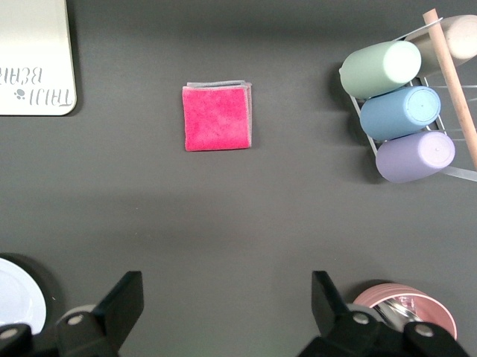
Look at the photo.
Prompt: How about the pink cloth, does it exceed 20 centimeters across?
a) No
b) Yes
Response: a

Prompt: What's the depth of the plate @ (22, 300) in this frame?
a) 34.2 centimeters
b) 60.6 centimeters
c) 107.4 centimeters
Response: b

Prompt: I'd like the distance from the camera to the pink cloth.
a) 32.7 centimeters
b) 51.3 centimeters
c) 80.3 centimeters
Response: b

